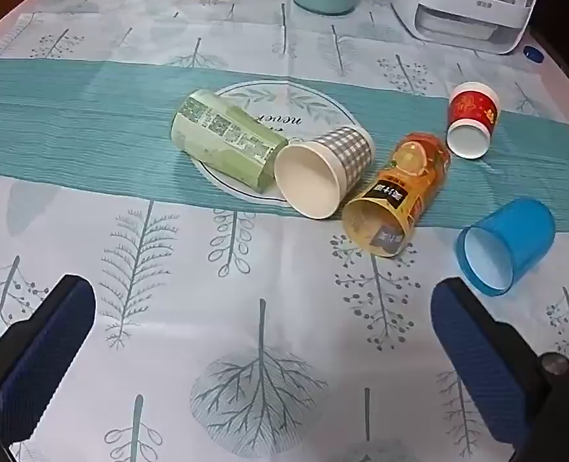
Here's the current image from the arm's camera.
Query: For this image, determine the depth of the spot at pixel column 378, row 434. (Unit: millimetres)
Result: ~278 millimeters
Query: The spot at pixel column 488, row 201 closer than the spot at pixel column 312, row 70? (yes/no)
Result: yes
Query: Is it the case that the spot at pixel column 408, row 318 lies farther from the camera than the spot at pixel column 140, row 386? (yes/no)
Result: yes
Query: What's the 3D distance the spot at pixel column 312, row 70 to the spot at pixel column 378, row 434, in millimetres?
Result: ~463 millimeters
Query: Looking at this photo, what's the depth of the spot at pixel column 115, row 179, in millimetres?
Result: ~380 millimeters
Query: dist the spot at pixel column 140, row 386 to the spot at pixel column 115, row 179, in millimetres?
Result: ~210 millimeters
